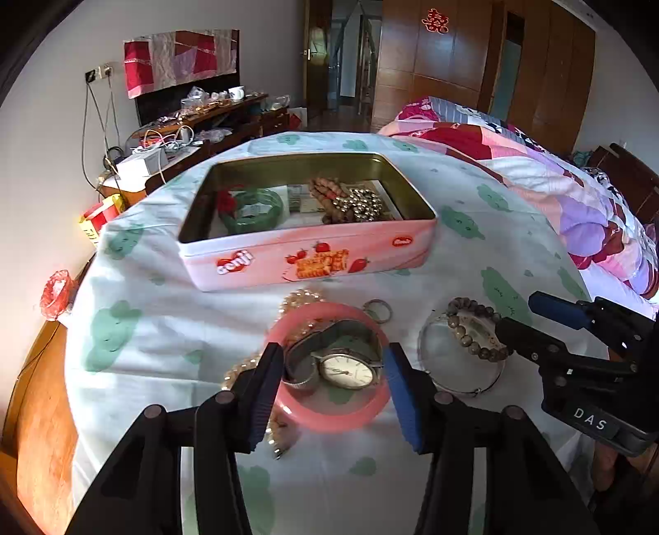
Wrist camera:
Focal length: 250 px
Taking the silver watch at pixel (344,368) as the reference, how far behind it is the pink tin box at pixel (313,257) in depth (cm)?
5.0 cm
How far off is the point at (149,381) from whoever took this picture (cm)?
11.6 cm
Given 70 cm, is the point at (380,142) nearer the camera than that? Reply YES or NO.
YES
